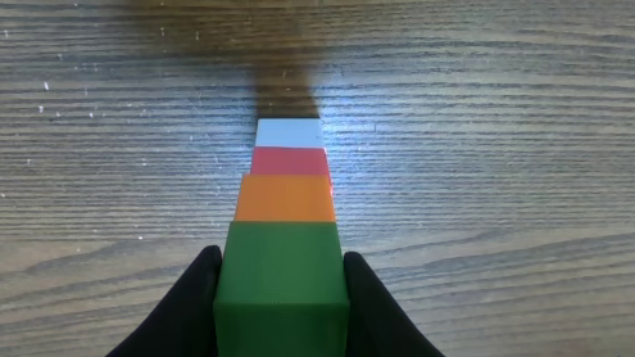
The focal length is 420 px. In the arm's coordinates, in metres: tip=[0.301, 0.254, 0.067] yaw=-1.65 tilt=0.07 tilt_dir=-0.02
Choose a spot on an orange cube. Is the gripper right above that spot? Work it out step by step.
Orange cube: pixel (285, 197)
Spot straight below the gripper: (285, 132)
Offset right in the image ≈ 0.001 m
Offset up in the image ≈ 0.012 m, ignoring height (the point only appears below the landing spot because of the viewpoint)
Image right, in the arm's axes = (cos(yaw), sin(yaw)) = (cos(-1.65), sin(-1.65)) = (-0.079, -0.997)
Image up, in the arm's axes = (-sin(yaw), cos(yaw)) = (0.997, -0.079)
Move = offset right × image right + offset up × image up = 0.001 × (-0.079, -0.997) + 0.012 × (0.997, -0.079) = (0.012, -0.002) m
Target = tip + move = (0.301, 0.254) + (0.012, -0.002) = (0.313, 0.252) m
Length of the move = √(0.012² + (-0.002)²) = 0.012 m
Lined up (within 0.02 m)? 0.012 < 0.02, so yes
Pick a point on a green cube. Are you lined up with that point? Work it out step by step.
Green cube: pixel (281, 261)
Spot straight below the gripper: (285, 132)
Offset right in the image ≈ 0.000 m
Offset up in the image ≈ 0.011 m, ignoring height (the point only appears below the landing spot because of the viewpoint)
Image right, in the arm's axes = (cos(yaw), sin(yaw)) = (cos(-1.65), sin(-1.65)) = (-0.079, -0.997)
Image up, in the arm's axes = (-sin(yaw), cos(yaw)) = (0.997, -0.079)
Move = offset right × image right + offset up × image up = 0.000 × (-0.079, -0.997) + 0.011 × (0.997, -0.079) = (0.011, -0.001) m
Target = tip + move = (0.301, 0.254) + (0.011, -0.001) = (0.312, 0.253) m
Length of the move = √(0.011² + (-0.001)²) = 0.011 m
Lined up (within 0.02 m)? 0.011 < 0.02, so yes
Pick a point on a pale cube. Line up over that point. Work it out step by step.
Pale cube: pixel (291, 132)
Spot straight below the gripper: (285, 132)
Offset right in the image ≈ 0.003 m
Offset up in the image ≈ 0.006 m
Image right, in the arm's axes = (cos(yaw), sin(yaw)) = (cos(-1.65), sin(-1.65)) = (-0.079, -0.997)
Image up, in the arm's axes = (-sin(yaw), cos(yaw)) = (0.997, -0.079)
Move = offset right × image right + offset up × image up = 0.003 × (-0.079, -0.997) + 0.006 × (0.997, -0.079) = (0.006, -0.003) m
Target = tip + move = (0.301, 0.254) + (0.006, -0.003) = (0.307, 0.251) m
Length of the move = √(0.006² + (-0.003)²) = 0.007 m
Lined up already (within 0.02 m)? 0.007 < 0.02, so yes
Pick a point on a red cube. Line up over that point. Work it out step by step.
Red cube: pixel (289, 159)
Spot straight below the gripper: (285, 132)
Offset right in the image ≈ 0.002 m
Offset up in the image ≈ 0.009 m, ignoring height (the point only appears below the landing spot because of the viewpoint)
Image right, in the arm's axes = (cos(yaw), sin(yaw)) = (cos(-1.65), sin(-1.65)) = (-0.079, -0.997)
Image up, in the arm's axes = (-sin(yaw), cos(yaw)) = (0.997, -0.079)
Move = offset right × image right + offset up × image up = 0.002 × (-0.079, -0.997) + 0.009 × (0.997, -0.079) = (0.009, -0.003) m
Target = tip + move = (0.301, 0.254) + (0.009, -0.003) = (0.310, 0.251) m
Length of the move = √(0.009² + (-0.003)²) = 0.009 m
Lined up already (within 0.02 m)? 0.009 < 0.02, so yes
